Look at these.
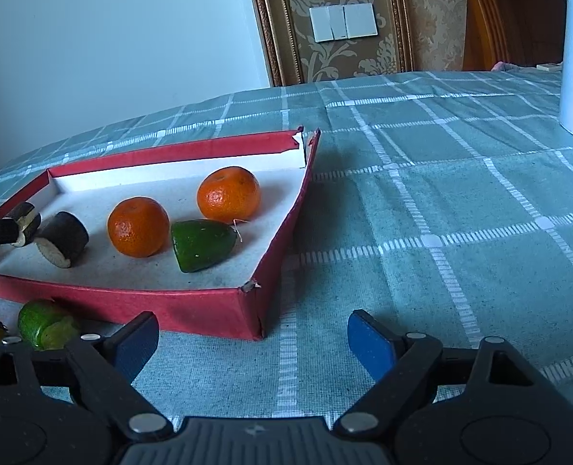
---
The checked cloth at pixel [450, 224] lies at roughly 22 cm from the camera.
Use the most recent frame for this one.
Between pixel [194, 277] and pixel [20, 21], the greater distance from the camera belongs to pixel [20, 21].
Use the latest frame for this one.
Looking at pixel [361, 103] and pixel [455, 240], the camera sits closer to pixel [455, 240].
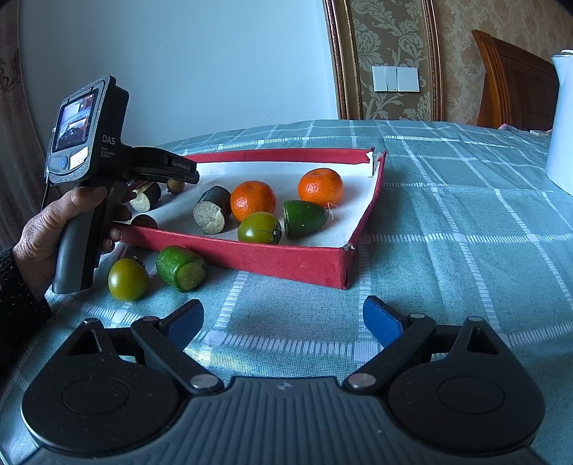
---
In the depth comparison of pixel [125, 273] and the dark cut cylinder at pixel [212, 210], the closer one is pixel [125, 273].
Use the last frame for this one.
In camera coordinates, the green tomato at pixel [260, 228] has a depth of 20 cm.
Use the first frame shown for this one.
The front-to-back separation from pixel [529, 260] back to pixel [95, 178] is 18 cm.
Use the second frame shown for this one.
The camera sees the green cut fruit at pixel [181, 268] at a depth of 18 cm.
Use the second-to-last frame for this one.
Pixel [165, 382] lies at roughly 15 cm from the camera.
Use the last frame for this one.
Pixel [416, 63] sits 69 cm from the camera.
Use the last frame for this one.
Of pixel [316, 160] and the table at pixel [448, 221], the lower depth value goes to the table at pixel [448, 221].
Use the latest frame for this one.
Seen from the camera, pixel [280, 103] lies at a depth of 84 cm.
